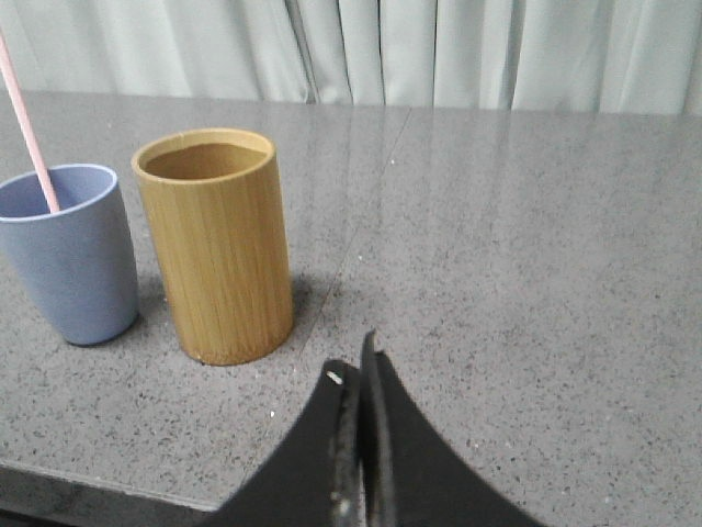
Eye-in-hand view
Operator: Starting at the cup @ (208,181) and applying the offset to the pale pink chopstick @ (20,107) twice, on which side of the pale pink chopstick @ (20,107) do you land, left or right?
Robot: left
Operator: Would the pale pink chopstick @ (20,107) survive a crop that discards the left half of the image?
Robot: no
